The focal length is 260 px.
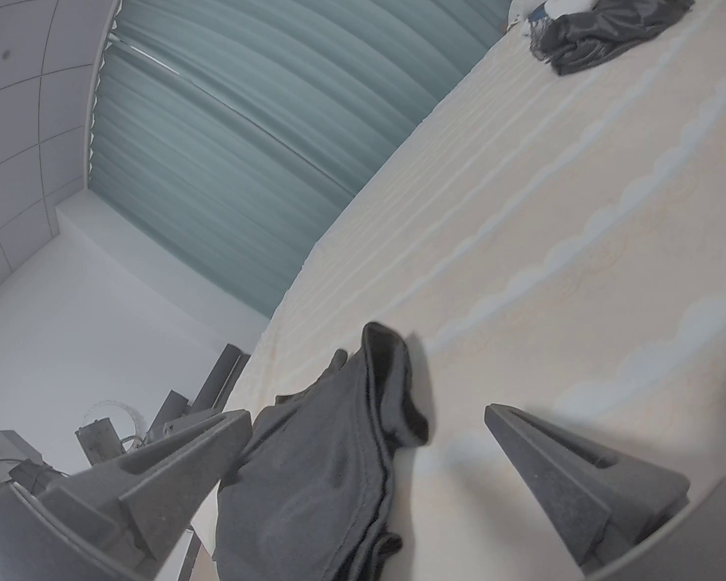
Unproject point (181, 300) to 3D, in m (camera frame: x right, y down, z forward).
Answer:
(-1.682, 0.096, 2.078)

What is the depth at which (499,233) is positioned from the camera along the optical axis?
17.7 centimetres

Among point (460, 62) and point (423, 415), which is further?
point (460, 62)

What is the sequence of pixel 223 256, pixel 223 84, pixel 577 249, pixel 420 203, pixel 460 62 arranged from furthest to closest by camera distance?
pixel 223 256 > pixel 223 84 > pixel 460 62 > pixel 420 203 > pixel 577 249

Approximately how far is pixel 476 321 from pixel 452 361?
0.094 ft

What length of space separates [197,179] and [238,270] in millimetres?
881

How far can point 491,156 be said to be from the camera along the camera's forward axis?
10.04 inches

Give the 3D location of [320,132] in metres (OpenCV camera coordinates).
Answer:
(-0.260, -0.962, 1.401)

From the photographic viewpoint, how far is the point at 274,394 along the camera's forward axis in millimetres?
414

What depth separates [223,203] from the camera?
1791 millimetres

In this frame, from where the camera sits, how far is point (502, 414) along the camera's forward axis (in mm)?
79

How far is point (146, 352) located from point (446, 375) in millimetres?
2784

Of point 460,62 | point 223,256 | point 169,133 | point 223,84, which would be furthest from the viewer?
point 223,256

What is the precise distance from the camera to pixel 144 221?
199.8 cm

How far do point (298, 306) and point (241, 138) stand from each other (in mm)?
1434

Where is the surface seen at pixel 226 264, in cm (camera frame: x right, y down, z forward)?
(-126.0, -23.5, 218.7)

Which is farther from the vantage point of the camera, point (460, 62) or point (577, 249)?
point (460, 62)

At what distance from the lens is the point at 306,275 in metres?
0.980

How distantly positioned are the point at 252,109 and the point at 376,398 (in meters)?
1.832

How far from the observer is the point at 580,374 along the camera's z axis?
0.081m

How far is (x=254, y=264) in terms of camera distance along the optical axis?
213.7cm

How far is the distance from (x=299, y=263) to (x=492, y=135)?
1.914 m

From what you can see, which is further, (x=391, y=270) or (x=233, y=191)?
(x=233, y=191)
